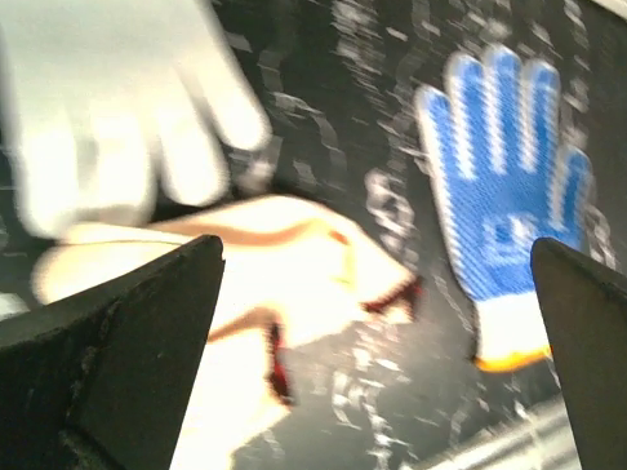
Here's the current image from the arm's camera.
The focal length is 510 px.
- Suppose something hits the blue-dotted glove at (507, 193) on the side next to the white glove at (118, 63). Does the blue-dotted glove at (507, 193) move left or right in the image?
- right
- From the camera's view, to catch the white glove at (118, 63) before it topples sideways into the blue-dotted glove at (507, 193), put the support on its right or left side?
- right
